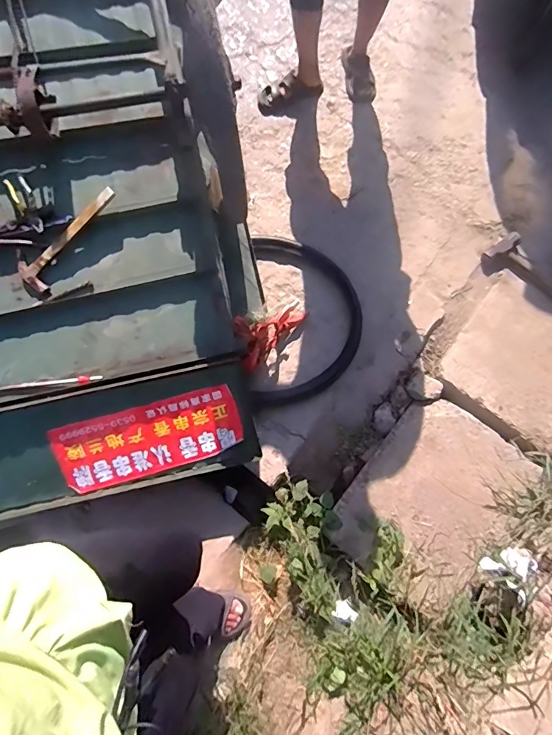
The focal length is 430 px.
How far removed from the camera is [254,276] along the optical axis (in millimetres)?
1450

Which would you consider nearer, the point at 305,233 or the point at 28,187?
the point at 28,187

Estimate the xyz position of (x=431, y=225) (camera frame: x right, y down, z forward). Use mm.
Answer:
(583, -533, 1583)

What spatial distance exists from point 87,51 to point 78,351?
814 mm

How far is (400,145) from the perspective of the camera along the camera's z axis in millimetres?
1697

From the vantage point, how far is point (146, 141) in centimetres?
119.3

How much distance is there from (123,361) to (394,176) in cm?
123.1

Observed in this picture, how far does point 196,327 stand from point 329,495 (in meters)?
0.671

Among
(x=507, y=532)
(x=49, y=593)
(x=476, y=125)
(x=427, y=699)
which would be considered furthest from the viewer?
(x=476, y=125)

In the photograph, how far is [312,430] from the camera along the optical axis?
1371 mm

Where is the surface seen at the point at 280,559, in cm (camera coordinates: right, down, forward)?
(1.4, 56.8, 130.4)

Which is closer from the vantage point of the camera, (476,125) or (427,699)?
(427,699)

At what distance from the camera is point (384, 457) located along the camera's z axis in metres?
1.347

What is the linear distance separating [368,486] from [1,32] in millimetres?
1674

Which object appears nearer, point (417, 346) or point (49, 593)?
point (49, 593)

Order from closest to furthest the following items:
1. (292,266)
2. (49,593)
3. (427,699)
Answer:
1. (49,593)
2. (427,699)
3. (292,266)

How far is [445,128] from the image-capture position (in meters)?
1.715

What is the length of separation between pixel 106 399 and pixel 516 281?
4.612ft

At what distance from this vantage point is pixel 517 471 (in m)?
1.316

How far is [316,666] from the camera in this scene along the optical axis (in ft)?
3.890

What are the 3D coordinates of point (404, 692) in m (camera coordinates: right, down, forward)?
(0.335, 0.841, 1.142)

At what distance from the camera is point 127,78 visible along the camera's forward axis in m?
1.185

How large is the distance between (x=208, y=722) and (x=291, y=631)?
28.1 cm
